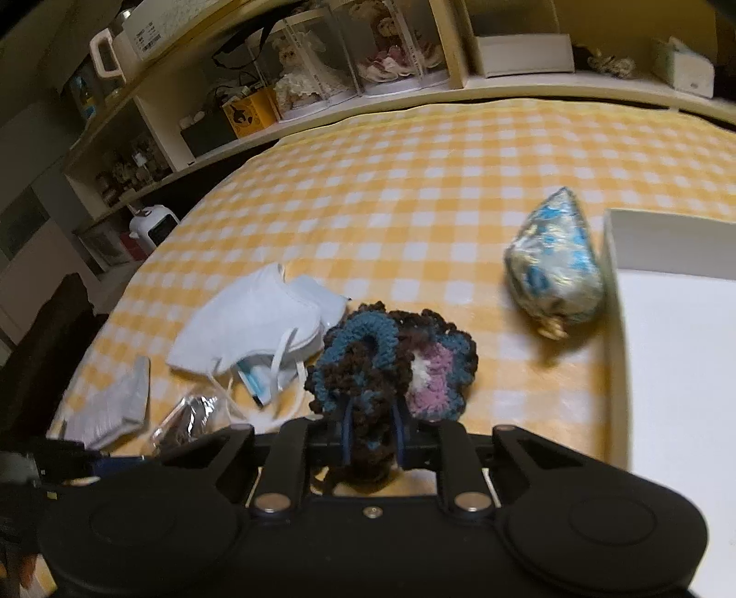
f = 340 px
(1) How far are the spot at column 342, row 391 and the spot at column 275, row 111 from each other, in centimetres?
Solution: It comes to 70.8 centimetres.
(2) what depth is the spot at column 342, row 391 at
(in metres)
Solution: It's roughly 0.130 metres from the lens.
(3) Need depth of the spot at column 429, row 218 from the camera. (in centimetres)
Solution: I'd estimate 28.6 centimetres.
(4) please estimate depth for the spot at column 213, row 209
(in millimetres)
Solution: Estimated at 433 millimetres.
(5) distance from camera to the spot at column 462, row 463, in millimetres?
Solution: Close to 70 millimetres.
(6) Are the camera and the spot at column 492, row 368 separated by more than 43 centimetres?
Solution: no
